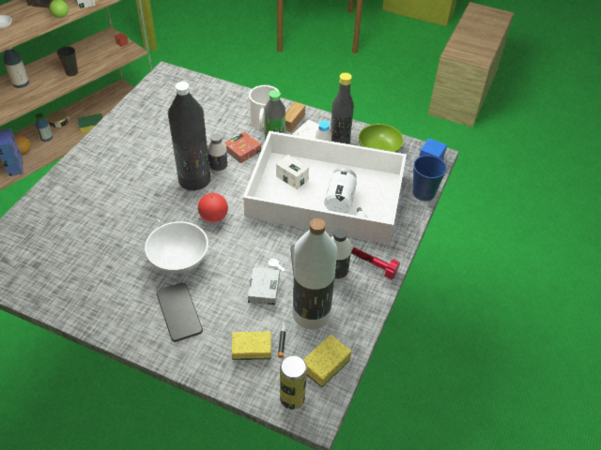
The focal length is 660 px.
Give me the depth of the cup at (425, 184). A rough figure will do.
Answer: I'd estimate 1.7 metres.
In this picture, how far from the camera is the bolt at (378, 262)? A rough figure will do.
Answer: Looks like 1.6 metres.
How far into the scene is the bottle at (217, 155), counting from the camera? A rough figure will do.
Answer: Its depth is about 1.8 metres.
Depth of the box at (292, 172) from the viewer? A rough figure will do.
Answer: It's about 1.8 metres away.
Tell me the distance from the viewpoint to the spot at pixel (281, 356). A rough figure will do.
Answer: Depth: 1.4 metres.
